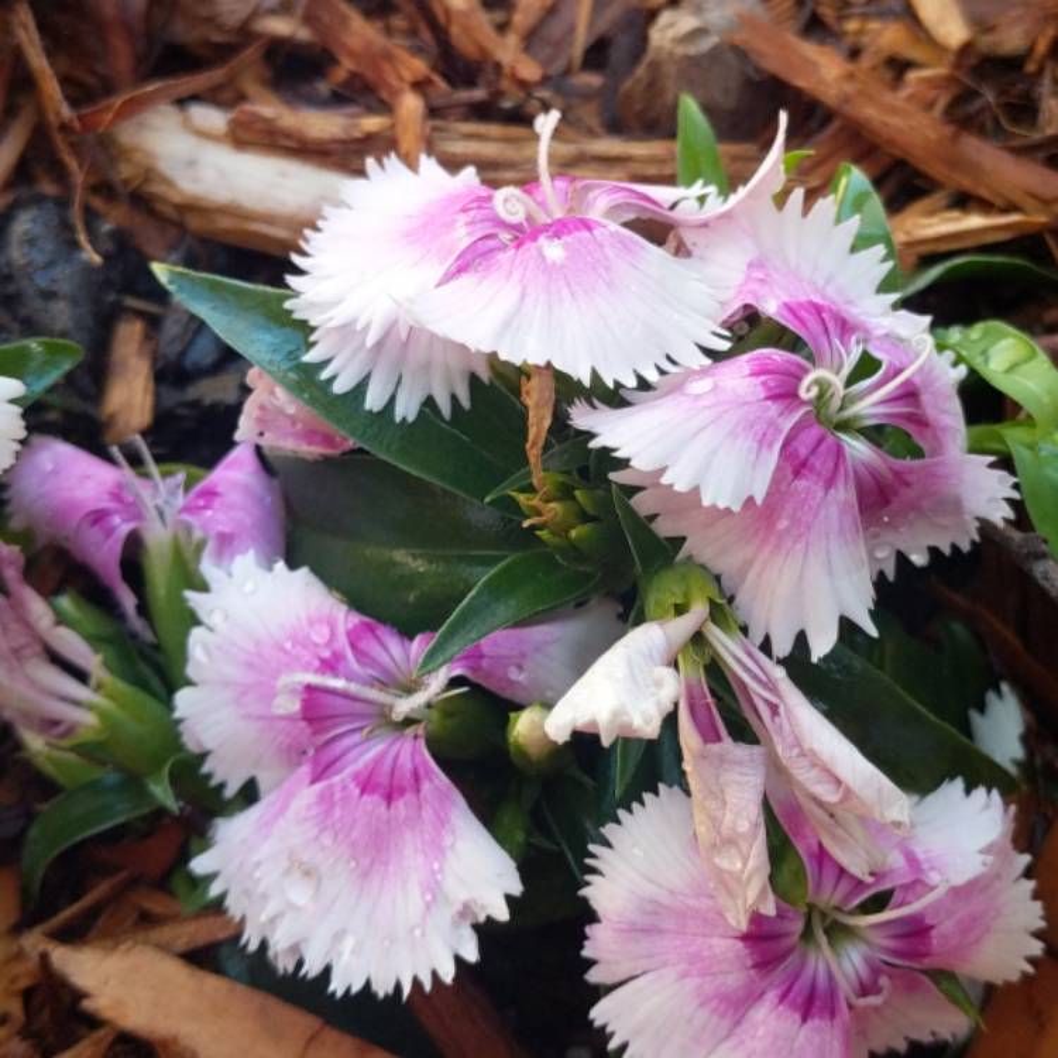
> Say the depth of the green leaf located at [377, 432].
(a) 184 mm
(b) 53 mm
(c) 99 mm
(a) 184 mm
> For this image, determine the depth of the pink and white flower located at [505, 281].
(a) 465 mm
(b) 275 mm
(c) 785 mm
(d) 163 mm
(d) 163 mm
> Which has more distance from the camera: pixel [634, 85] or the curled stamen filament located at [892, 910]?
(a) the curled stamen filament located at [892, 910]
(b) pixel [634, 85]
(b) pixel [634, 85]
> Find the distance between the white flower petal located at [627, 684] and the camera.
(a) 149 mm
(b) 590 mm
(c) 297 mm
(d) 1171 mm
(a) 149 mm
> Estimate the distance from the camera to pixel [471, 110].
(a) 111 mm
(b) 245 mm
(c) 51 mm
(d) 538 mm
(b) 245 mm
> Is pixel [311, 858] less than 100 mm from the camera?
(a) No
(b) Yes
(a) No
